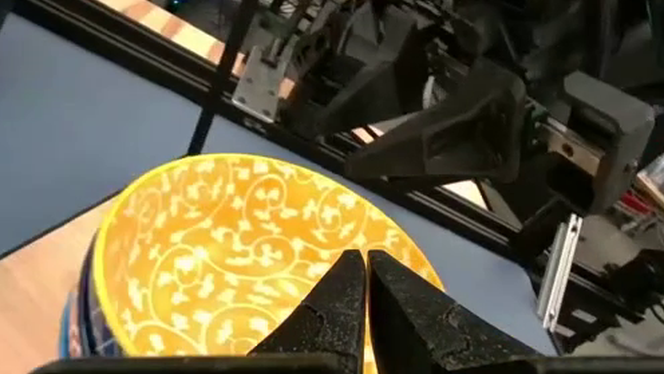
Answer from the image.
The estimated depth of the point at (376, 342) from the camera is 9 centimeters.
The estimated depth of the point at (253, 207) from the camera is 19 centimeters.
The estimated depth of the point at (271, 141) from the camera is 50 centimeters.
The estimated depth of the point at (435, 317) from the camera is 7 centimeters.
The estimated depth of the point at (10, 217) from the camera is 26 centimeters.
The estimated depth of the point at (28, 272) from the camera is 20 centimeters.
